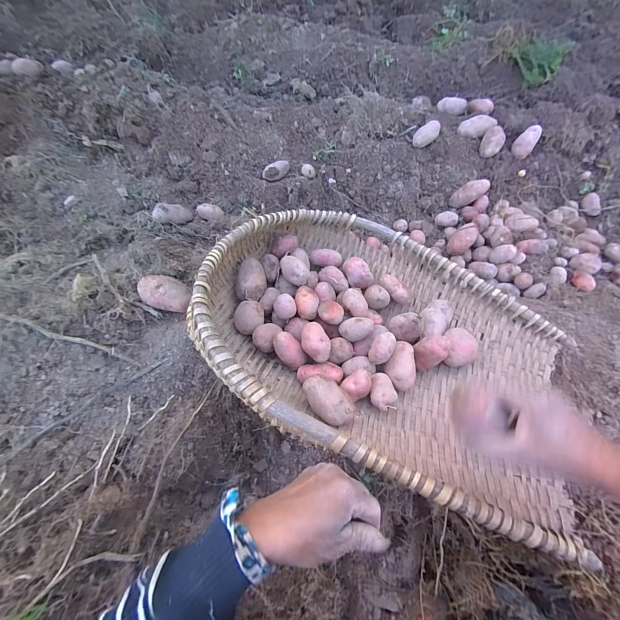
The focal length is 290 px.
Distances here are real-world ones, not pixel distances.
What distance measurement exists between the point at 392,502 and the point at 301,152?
905mm

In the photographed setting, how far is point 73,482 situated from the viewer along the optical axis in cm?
44.7

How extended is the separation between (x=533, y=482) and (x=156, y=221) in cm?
84.3

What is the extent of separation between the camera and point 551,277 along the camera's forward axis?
68.2cm

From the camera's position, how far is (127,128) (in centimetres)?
85.7

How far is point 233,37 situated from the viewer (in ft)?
3.988

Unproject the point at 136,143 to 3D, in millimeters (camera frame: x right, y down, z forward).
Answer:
(-524, -502, 862)

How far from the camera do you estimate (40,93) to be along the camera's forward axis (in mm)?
848

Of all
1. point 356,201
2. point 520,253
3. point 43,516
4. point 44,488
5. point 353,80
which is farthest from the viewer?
point 353,80

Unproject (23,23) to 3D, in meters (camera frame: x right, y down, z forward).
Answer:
(-1.290, -1.290, 1.286)

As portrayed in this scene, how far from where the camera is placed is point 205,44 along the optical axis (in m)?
1.245

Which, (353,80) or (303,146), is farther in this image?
(353,80)

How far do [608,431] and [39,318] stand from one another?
1.033m

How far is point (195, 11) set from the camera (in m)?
1.332

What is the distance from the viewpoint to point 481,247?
29.80 inches

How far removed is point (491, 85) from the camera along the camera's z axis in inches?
46.72

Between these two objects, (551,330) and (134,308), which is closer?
(551,330)

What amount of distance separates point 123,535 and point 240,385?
0.277m

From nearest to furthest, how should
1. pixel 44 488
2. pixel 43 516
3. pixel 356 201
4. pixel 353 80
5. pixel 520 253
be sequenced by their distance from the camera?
1. pixel 43 516
2. pixel 44 488
3. pixel 520 253
4. pixel 356 201
5. pixel 353 80

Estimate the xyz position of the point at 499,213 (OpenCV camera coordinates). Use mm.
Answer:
(531, -270, 802)

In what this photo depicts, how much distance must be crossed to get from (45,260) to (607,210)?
153.6cm

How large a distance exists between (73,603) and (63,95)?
3.953 ft

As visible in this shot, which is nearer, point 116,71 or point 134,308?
point 134,308
